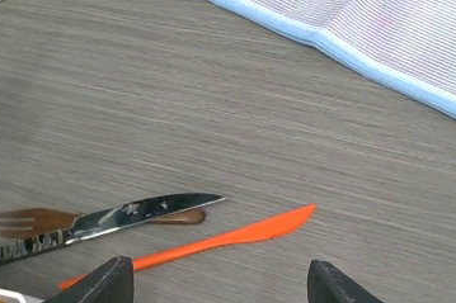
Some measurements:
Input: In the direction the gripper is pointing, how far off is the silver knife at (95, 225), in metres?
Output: About 0.138 metres, forward only.
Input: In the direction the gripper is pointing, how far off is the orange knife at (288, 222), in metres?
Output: About 0.130 metres, forward only.
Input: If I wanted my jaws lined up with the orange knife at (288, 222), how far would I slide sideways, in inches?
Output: Should be 1.7 inches right.
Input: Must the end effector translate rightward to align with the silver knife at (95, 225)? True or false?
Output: False
